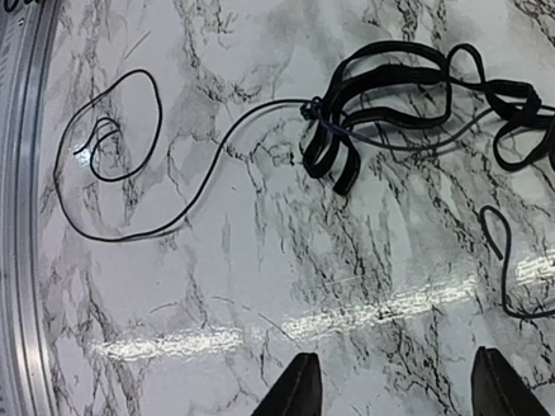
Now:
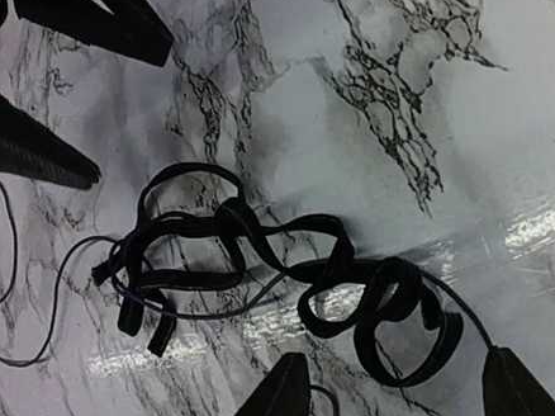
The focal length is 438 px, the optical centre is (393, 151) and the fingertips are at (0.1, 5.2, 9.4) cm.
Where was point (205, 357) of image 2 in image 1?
[386, 201]
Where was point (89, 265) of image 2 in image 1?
[260, 131]
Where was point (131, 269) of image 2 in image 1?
[335, 115]
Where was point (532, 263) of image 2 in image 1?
out of view
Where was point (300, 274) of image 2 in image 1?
[499, 114]
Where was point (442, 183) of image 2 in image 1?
out of view
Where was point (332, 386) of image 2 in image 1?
[507, 218]
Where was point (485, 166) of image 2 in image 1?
out of view
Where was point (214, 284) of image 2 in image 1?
[420, 124]
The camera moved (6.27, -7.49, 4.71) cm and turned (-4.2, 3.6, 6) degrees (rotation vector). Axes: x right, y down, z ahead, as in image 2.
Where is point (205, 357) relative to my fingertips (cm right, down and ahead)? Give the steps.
In image 1: (386, 201)
Lens distortion: too large to triangulate
Depth by eye ≈ 15.5 cm
Right of the camera ≈ -7.7 cm
Down from the camera ≈ 8.4 cm
From the fingertips = (right, down, depth) - fingertips = (-7.7, 8.4, 15.5) - (0.1, 5.2, 9.4) = (-7.8, 3.2, 6.1) cm
Between the fingers? no
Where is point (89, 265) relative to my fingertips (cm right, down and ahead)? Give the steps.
In image 1: (260, 131)
Lens distortion: too large to triangulate
Depth by eye ≈ 17.5 cm
Right of the camera ≈ -15.1 cm
Down from the camera ≈ 5.6 cm
From the fingertips = (right, down, depth) - fingertips = (-15.1, 5.6, 17.5) - (0.1, 5.2, 9.4) = (-15.2, 0.4, 8.1) cm
Between the fingers? no
